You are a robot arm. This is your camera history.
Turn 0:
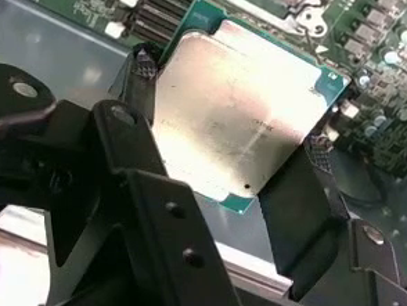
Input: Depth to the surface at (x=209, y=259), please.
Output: The surface at (x=209, y=259) is at a depth of 3.3 inches.
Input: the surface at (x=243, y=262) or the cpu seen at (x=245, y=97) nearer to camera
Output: Comparing the surface at (x=243, y=262) and the cpu seen at (x=245, y=97), the smaller distance from the camera belongs to the cpu seen at (x=245, y=97).
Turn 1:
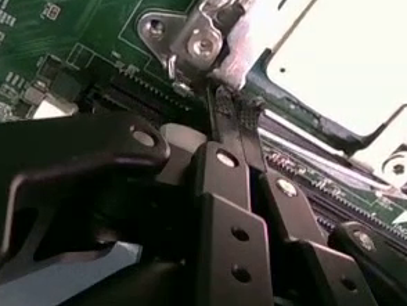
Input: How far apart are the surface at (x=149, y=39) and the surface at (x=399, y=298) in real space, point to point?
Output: The distance separating the surface at (x=149, y=39) and the surface at (x=399, y=298) is roughly 3.5 inches.
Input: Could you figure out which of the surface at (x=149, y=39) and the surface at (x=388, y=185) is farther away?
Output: Checking the surface at (x=149, y=39) against the surface at (x=388, y=185), the farther from the camera turns out to be the surface at (x=388, y=185).
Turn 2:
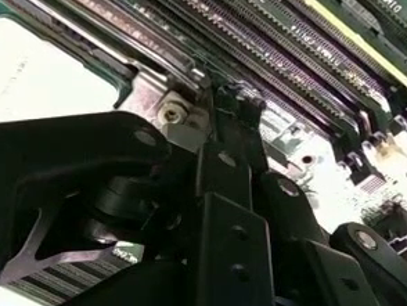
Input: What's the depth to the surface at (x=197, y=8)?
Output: The picture puts the surface at (x=197, y=8) at a depth of 5.5 inches.
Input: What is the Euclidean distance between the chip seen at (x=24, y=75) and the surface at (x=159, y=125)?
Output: The actual distance between the chip seen at (x=24, y=75) and the surface at (x=159, y=125) is close to 1.6 inches.
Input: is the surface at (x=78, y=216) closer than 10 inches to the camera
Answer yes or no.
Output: Yes
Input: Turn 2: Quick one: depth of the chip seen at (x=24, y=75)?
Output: Along the camera's viewing axis, the chip seen at (x=24, y=75) is 5.8 inches out.
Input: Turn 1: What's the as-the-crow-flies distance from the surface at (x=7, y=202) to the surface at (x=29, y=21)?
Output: The straight-line distance between the surface at (x=7, y=202) and the surface at (x=29, y=21) is 3.2 inches.
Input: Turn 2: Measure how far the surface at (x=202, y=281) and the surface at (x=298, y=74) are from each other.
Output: In the real scene, the surface at (x=202, y=281) and the surface at (x=298, y=74) are separated by 3.3 inches, point to point.
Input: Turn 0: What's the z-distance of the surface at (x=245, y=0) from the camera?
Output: The surface at (x=245, y=0) lies at roughly 12.2 inches from the camera.
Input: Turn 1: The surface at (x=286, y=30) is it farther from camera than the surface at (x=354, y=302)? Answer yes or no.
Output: Yes
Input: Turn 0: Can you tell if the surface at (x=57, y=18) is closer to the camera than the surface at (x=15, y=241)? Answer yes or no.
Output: Yes
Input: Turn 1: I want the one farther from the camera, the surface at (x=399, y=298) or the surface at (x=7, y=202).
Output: Between the surface at (x=399, y=298) and the surface at (x=7, y=202), the greater distance from the camera belongs to the surface at (x=399, y=298).
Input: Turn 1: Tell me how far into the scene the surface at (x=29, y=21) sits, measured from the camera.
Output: The estimated depth of the surface at (x=29, y=21) from the camera is 5.7 inches.
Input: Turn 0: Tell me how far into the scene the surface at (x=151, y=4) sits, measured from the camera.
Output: The distance from the camera to the surface at (x=151, y=4) is 12.0 inches.
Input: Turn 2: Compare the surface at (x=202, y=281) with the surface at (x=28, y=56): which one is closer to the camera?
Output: When the surface at (x=202, y=281) and the surface at (x=28, y=56) are compared by distance to the camera, the closer is the surface at (x=202, y=281).
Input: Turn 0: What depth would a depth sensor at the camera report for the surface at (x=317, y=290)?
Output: The camera's distance to the surface at (x=317, y=290) comes out to 4.7 inches.
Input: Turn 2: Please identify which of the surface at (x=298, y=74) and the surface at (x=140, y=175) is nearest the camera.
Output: Of the surface at (x=298, y=74) and the surface at (x=140, y=175), the shallower in depth is the surface at (x=140, y=175).
